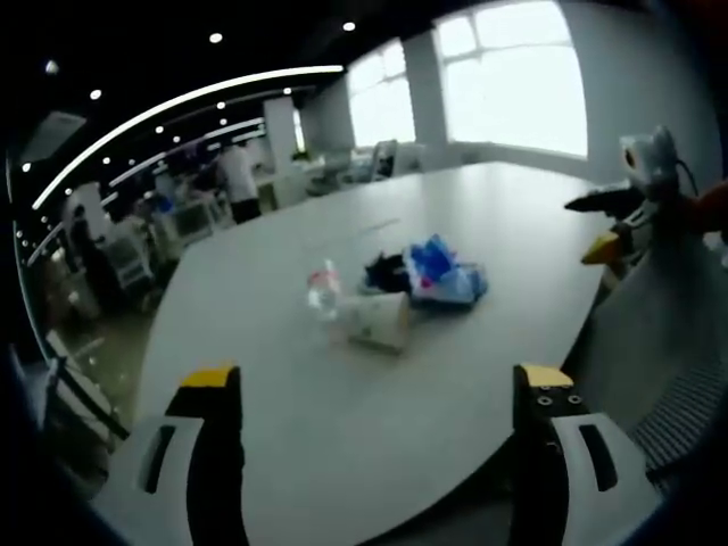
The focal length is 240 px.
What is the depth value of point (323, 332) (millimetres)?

About 340 millimetres.

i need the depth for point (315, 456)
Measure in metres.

Looks like 0.179 metres.

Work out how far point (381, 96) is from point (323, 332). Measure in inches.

About 162.6 inches, straight-line.

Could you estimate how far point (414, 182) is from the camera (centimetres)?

Looks like 115.9 centimetres.

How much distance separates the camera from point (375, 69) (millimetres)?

I'd estimate 3061 millimetres.

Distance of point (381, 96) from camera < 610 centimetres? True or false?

True.

